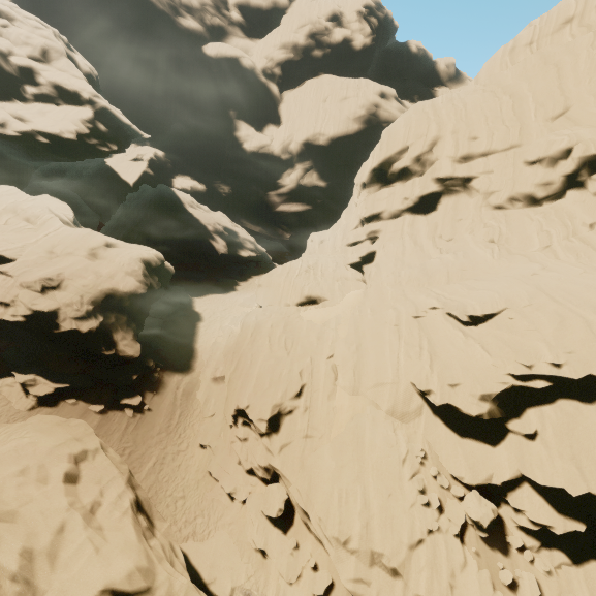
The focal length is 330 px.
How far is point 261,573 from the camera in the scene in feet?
46.2

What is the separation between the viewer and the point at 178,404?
69.8 ft

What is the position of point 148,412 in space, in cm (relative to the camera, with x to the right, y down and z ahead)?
(-888, 680, 1992)

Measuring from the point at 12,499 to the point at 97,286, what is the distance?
1533 cm

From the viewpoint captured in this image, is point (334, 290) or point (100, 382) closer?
point (100, 382)

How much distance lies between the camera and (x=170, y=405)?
2100 centimetres

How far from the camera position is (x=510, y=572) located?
11972 millimetres

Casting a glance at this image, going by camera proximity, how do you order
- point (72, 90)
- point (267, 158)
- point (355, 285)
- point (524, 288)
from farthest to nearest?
1. point (267, 158)
2. point (72, 90)
3. point (355, 285)
4. point (524, 288)

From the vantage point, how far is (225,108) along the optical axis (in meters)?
77.8

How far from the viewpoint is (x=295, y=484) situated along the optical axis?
49.5 feet

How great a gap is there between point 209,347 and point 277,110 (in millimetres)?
71705

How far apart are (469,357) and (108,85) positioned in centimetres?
9313

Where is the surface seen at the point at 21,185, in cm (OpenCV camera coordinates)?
(-3231, -1316, 3960)

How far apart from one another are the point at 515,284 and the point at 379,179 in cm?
2105

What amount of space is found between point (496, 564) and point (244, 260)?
135 ft

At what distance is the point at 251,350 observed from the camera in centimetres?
2183

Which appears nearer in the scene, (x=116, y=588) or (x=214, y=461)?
(x=116, y=588)

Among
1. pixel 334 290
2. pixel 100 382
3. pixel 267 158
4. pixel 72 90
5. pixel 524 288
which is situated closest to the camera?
pixel 524 288

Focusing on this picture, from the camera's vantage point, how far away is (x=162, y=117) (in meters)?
78.2

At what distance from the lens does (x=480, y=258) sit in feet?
74.4

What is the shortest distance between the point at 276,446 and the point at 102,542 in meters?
8.32

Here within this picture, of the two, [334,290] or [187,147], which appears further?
[187,147]

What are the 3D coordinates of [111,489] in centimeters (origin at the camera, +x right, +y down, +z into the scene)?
(-645, 661, 1164)
